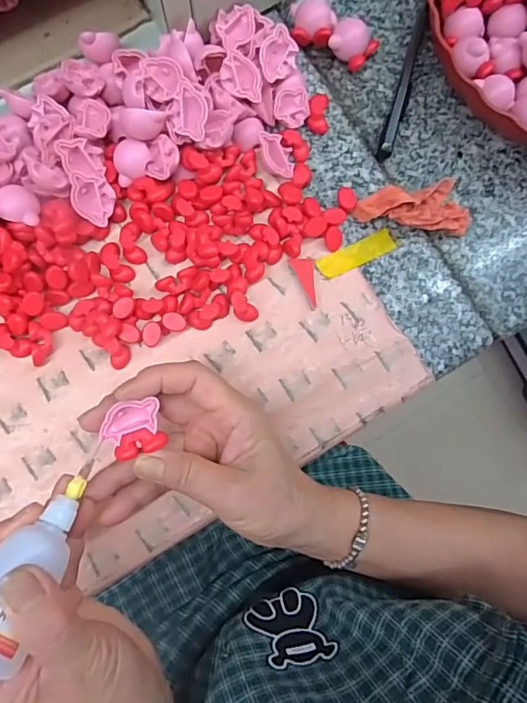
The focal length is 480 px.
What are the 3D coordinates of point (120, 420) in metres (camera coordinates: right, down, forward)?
(-0.084, 0.041, 0.286)

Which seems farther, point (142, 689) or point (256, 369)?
point (256, 369)

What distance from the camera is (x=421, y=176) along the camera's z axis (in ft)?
1.253

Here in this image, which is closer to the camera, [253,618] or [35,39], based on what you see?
[253,618]

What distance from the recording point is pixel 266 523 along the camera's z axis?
0.276 metres

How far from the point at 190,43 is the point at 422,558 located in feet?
1.288

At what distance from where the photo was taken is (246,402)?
29.0 centimetres

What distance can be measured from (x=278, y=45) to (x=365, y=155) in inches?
4.08

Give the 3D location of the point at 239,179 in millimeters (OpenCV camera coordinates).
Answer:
(-18, -125, 350)

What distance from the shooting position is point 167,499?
0.339 metres

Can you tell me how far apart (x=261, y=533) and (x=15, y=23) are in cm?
40.6

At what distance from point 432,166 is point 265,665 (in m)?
0.367

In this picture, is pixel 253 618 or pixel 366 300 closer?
pixel 253 618

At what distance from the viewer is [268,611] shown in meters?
0.321

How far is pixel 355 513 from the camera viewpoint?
302 mm

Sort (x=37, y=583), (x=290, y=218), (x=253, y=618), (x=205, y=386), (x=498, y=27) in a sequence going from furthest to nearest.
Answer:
1. (x=498, y=27)
2. (x=290, y=218)
3. (x=253, y=618)
4. (x=205, y=386)
5. (x=37, y=583)

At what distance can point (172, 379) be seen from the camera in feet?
0.911

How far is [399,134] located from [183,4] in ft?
0.613

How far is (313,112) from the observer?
0.369 metres

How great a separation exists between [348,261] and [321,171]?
76 mm

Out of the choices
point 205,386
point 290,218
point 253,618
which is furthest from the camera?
point 290,218

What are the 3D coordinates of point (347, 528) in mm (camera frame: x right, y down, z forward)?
(52, 108, 297)

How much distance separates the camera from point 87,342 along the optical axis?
343 millimetres
